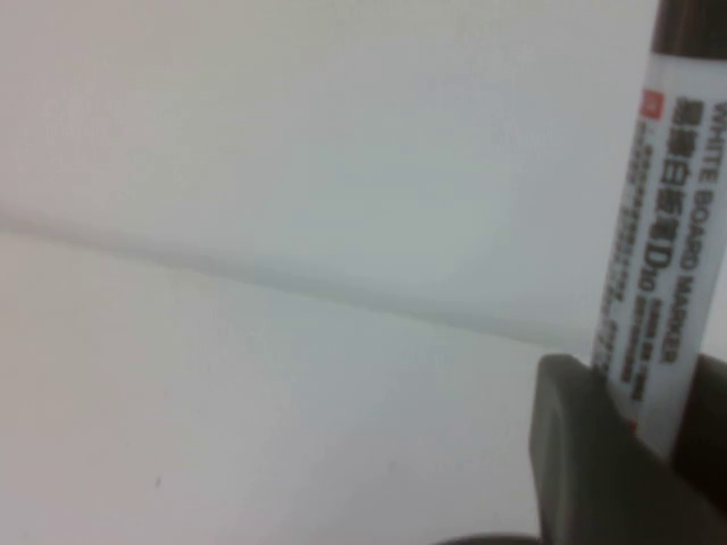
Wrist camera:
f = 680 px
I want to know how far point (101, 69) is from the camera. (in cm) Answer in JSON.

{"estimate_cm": 52.9}

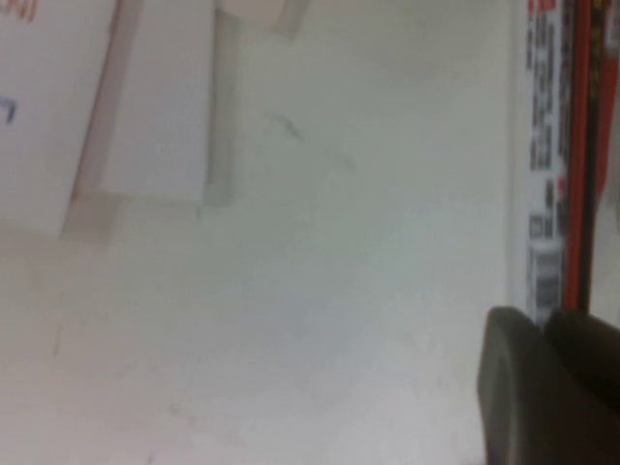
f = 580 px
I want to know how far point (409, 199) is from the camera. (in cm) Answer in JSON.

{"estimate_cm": 20.4}

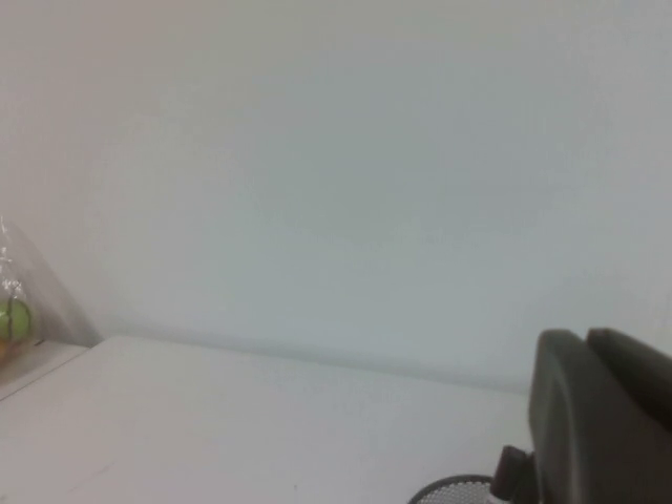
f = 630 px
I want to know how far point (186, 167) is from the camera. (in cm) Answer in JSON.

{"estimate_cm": 79.5}

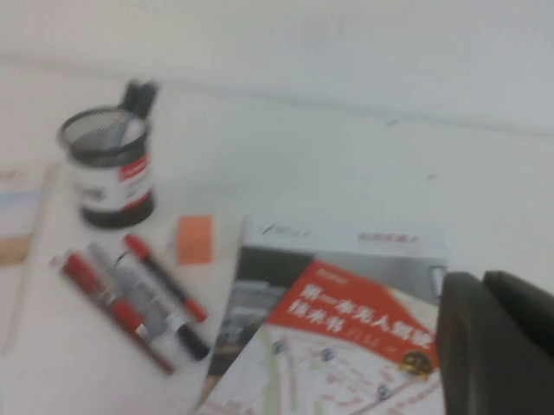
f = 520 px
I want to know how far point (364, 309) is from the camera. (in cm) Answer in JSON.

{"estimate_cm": 46.9}

